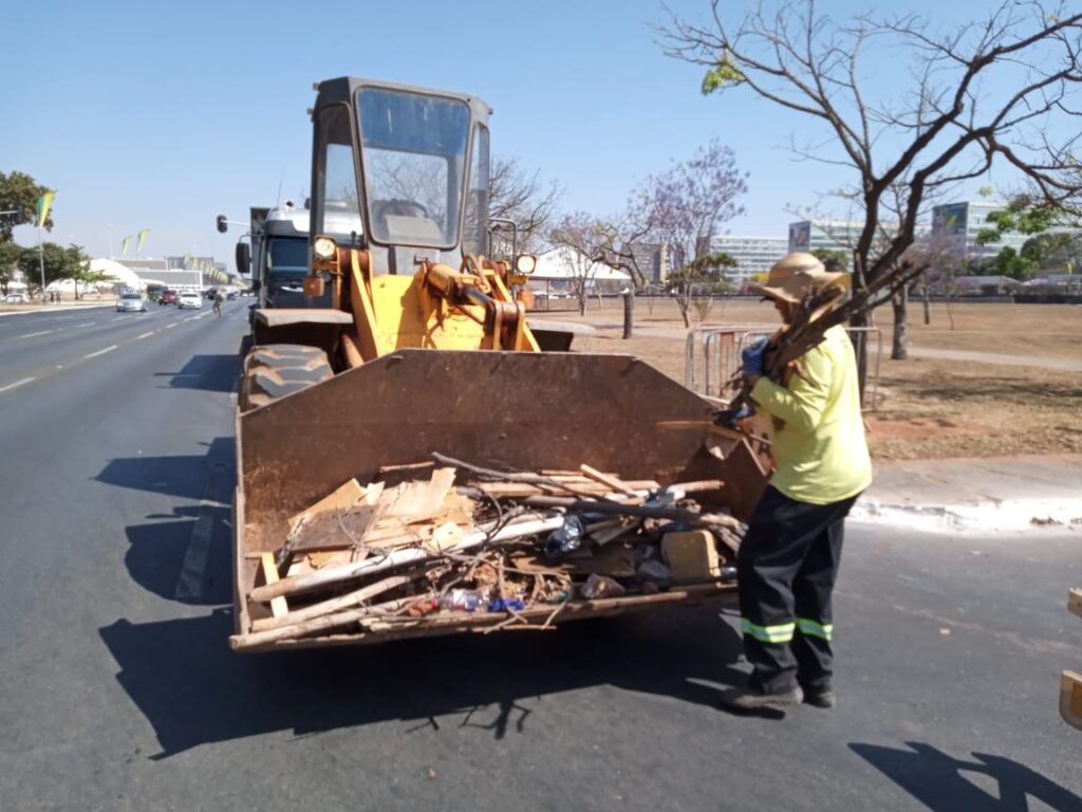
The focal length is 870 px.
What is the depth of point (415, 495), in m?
4.598
